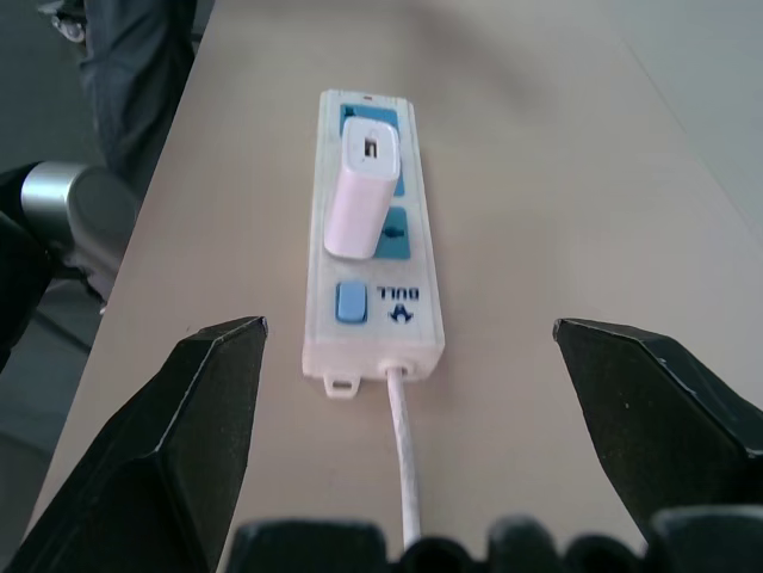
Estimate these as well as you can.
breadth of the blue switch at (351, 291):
0.5 in
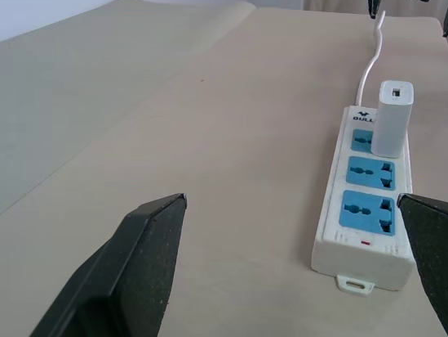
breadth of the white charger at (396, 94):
0.8 in
